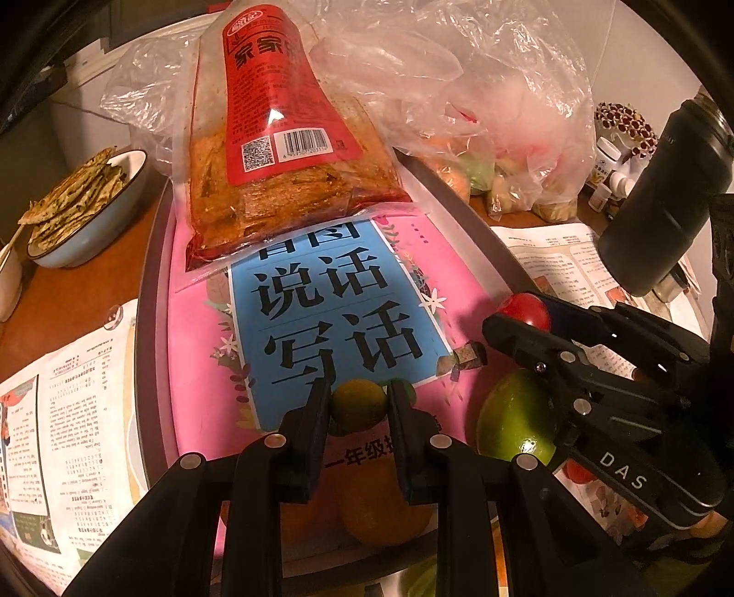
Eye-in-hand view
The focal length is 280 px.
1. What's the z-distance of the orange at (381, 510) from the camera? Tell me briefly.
The orange at (381, 510) is at a depth of 9 centimeters.
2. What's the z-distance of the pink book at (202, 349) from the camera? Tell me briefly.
The pink book at (202, 349) is at a depth of 14 centimeters.
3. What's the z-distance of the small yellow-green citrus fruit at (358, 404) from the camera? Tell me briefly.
The small yellow-green citrus fruit at (358, 404) is at a depth of 11 centimeters.
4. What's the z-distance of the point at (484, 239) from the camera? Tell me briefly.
The point at (484, 239) is at a depth of 19 centimeters.
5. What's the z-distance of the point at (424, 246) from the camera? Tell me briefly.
The point at (424, 246) is at a depth of 20 centimeters.
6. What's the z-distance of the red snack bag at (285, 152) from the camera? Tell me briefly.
The red snack bag at (285, 152) is at a depth of 16 centimeters.
